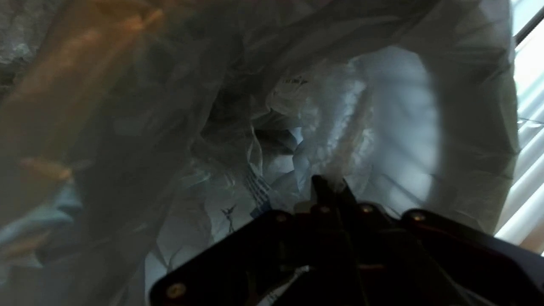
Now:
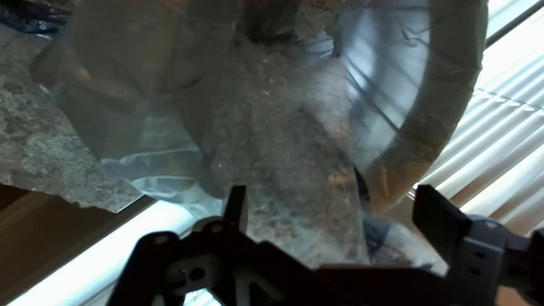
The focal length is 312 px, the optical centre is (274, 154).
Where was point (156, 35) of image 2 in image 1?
[9, 292]
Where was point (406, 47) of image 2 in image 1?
[408, 125]
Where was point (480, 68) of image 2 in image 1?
[517, 152]
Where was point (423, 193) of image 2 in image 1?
on the gripper
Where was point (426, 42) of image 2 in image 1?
[433, 121]
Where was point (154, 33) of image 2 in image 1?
[5, 290]
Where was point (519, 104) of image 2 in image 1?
out of view
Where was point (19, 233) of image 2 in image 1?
out of view
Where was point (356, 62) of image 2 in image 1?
hidden
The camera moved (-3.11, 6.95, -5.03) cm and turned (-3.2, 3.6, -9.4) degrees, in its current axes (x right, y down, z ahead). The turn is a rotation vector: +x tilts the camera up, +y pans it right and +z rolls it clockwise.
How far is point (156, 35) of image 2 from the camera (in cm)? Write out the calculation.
Same point in image 1: (9, 292)
Lens distortion: small
Without the rotation = (9, 292) rotated by (3.2, -3.6, 9.4) degrees = (-40, 231)
Shift in x = -40 - 156 = -196 px
Pixels from centre = -40 - 274 = -314 px
Depth = (focal length · move right - pixels from centre · move ahead) / shift = (312 · (-3.11) - (-314) · (-5.03)) / (-196) = (-970.32 - 1579.42) / (-196) = -2549.74 / (-196) = 13.0 cm
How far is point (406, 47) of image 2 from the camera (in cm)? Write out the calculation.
Same point in image 1: (408, 125)
Lens distortion: small
Without the rotation = (408, 125) rotated by (3.2, -3.6, 9.4) degrees = (390, 129)
Shift in y = 129 - 47 = 82 px
Pixels from centre = 129 - 154 = -25 px
Depth = (focal length · move down - pixels from centre · move ahead) / shift = (312 · 6.95 - (-25) · (-5.03)) / 82 = (2168.4 - 125.75) / 82 = 2042.65 / 82 = 24.9 cm
